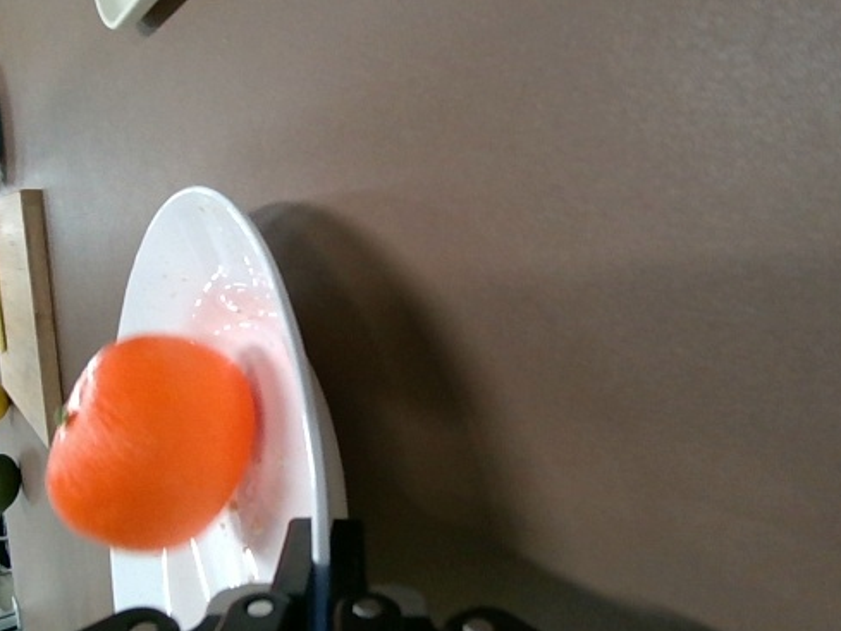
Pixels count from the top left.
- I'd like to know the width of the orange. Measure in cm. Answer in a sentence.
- It measures about 5.5 cm.
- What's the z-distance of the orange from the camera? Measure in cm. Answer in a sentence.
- That's 19.8 cm.
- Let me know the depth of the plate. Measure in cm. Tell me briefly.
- Roughly 23.7 cm from the viewpoint.
